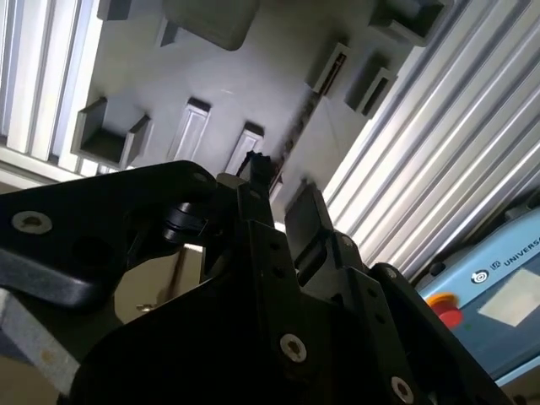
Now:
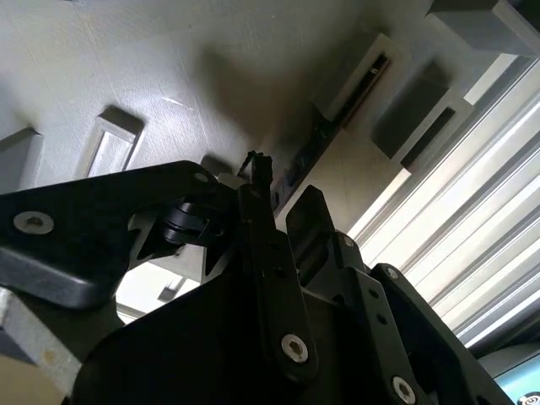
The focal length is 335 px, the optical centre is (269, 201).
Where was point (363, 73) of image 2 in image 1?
[332, 64]
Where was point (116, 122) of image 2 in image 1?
[197, 106]
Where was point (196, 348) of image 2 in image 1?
on the gripper
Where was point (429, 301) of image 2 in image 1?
[404, 216]
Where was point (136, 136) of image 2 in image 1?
[207, 114]
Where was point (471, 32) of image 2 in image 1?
[390, 35]
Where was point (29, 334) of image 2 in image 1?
on the gripper
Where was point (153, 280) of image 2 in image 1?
hidden
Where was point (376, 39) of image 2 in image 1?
[336, 45]
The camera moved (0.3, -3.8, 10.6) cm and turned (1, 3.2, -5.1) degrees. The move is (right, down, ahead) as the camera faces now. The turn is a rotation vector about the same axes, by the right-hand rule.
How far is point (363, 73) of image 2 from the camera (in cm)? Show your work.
In image 1: (332, 64)
Lens distortion: small
Corrected for the turn = (332, 64) rotated by (-1, -3.2, 5.1) degrees = (324, 77)
Parallax in x = 324 - 363 = -39 px
Pixels from centre = 324 - 269 = 55 px
Depth = (focal length × move right - pixels from centre × move ahead) / parallax = (335 × 0.3 - 55 × 10.6) / (-39) = (100.5 - 583) / (-39) = -482.5 / (-39) = 12.4 cm
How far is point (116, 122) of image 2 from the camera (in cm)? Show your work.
In image 1: (197, 106)
Lens distortion: small
Corrected for the turn = (197, 106) rotated by (-1, -3.2, 5.1) degrees = (186, 104)
Parallax in x = 186 - 116 = 70 px
Pixels from centre = 186 - 269 = -83 px
Depth = (focal length × move right - pixels from centre × move ahead) / parallax = (335 × 0.3 - (-83) × 10.6) / 70 = (100.5 - (-879.8)) / 70 = 980.3 / 70 = 14.0 cm
